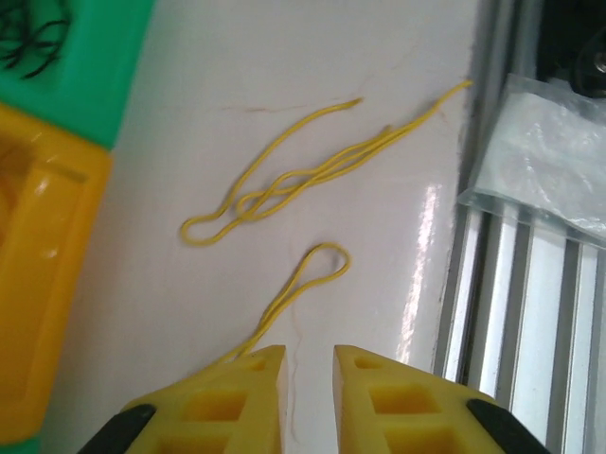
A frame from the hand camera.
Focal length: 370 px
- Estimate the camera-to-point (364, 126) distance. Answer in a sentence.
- It's 0.211 m away.
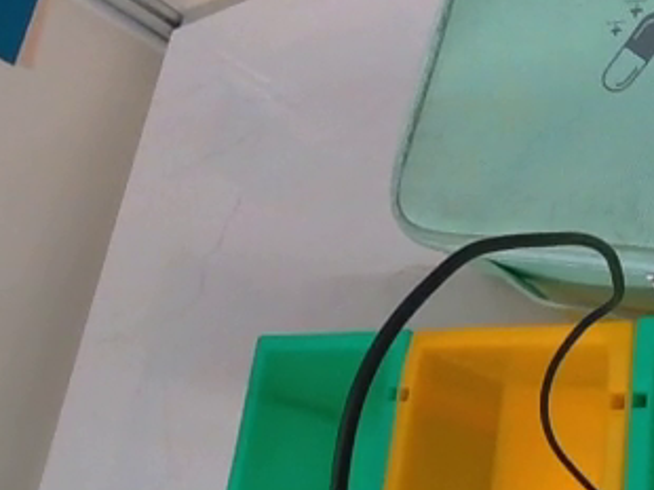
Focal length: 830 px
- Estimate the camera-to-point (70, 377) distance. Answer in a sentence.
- It's 0.813 m away.
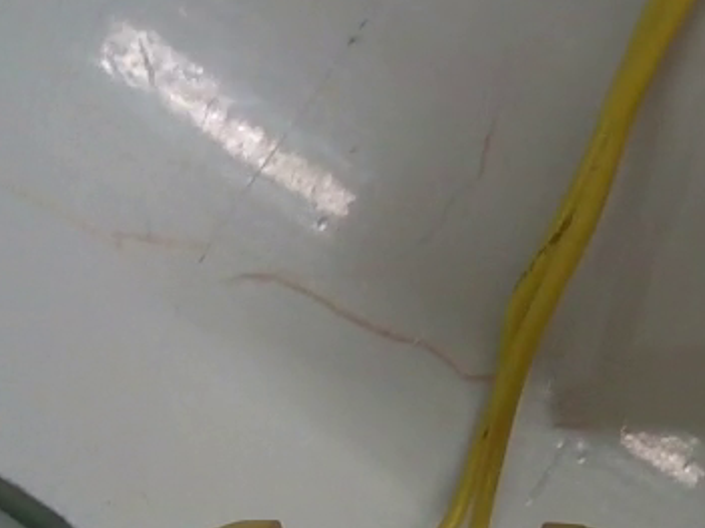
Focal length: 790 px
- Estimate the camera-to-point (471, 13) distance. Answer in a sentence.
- It's 0.093 m away.
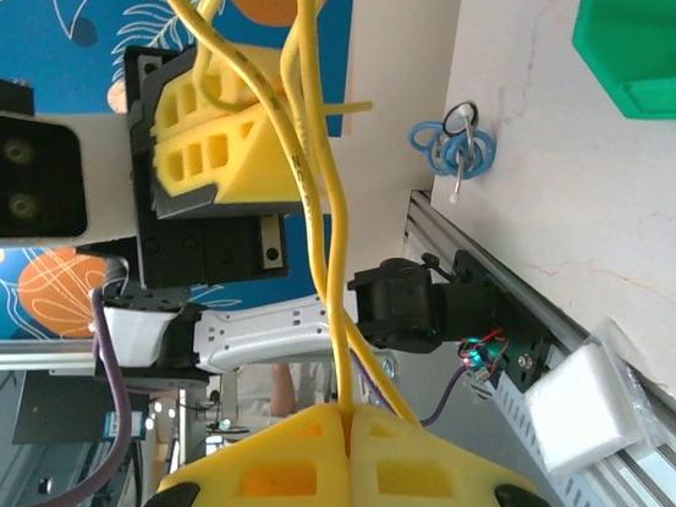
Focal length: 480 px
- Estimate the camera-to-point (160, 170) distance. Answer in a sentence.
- It's 0.164 m away.
